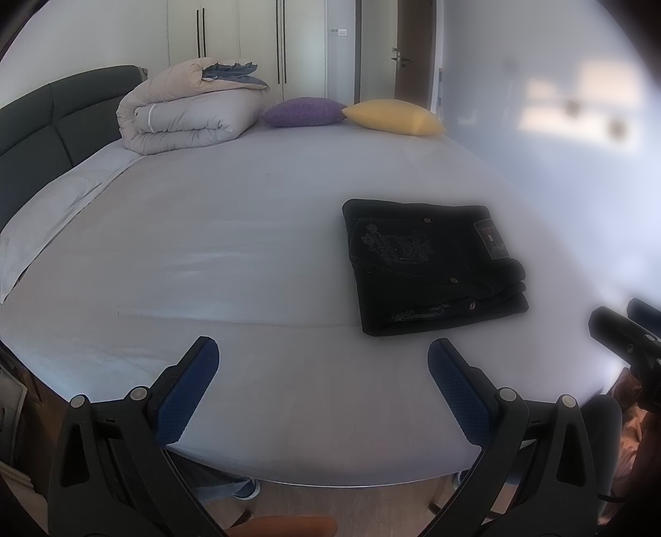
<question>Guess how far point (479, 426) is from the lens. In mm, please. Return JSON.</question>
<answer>{"estimate_mm": 63}</answer>
